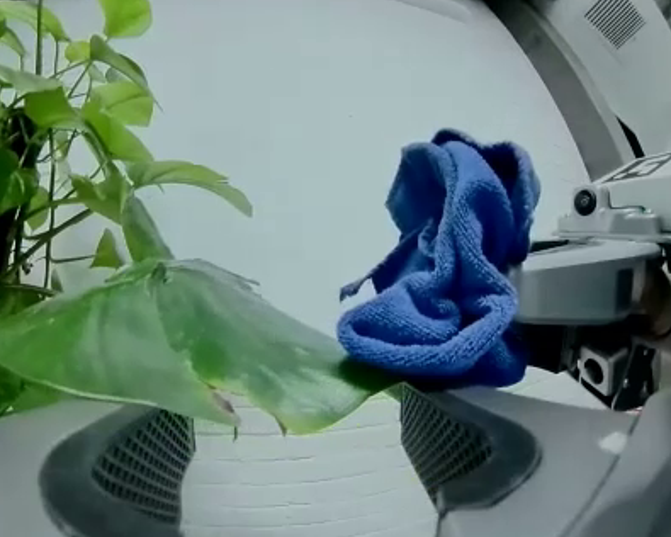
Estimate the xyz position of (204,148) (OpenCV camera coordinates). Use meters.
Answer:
(-0.335, -0.314, 0.571)

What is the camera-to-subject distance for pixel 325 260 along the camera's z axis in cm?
59.8

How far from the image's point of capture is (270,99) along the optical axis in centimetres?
64.8

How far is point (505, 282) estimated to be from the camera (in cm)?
7.8

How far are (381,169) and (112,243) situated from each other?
0.657 metres

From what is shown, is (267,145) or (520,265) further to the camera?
(267,145)

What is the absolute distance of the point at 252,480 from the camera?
1.538 feet

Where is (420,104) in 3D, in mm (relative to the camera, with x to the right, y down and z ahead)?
(310, -565, 788)

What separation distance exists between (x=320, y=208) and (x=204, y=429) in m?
0.581

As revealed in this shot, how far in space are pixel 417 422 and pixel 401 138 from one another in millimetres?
811

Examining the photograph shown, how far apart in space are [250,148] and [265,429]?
0.683m

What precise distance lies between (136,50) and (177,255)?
32.55 inches

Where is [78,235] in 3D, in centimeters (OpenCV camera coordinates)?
(-61.9, -7.5, 43.9)

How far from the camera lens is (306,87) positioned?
686mm

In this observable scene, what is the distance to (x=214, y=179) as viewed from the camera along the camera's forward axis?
31.1cm

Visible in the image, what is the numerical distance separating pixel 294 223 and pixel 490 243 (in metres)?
0.538

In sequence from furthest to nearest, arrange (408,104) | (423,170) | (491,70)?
(491,70), (408,104), (423,170)

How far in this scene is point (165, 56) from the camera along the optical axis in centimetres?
58.6

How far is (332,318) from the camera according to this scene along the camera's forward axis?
0.577 m

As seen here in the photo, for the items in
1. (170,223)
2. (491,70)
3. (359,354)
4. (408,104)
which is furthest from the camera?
(491,70)

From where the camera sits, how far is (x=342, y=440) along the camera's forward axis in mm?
535

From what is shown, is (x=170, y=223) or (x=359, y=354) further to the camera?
(x=170, y=223)

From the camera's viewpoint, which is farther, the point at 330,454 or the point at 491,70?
the point at 491,70
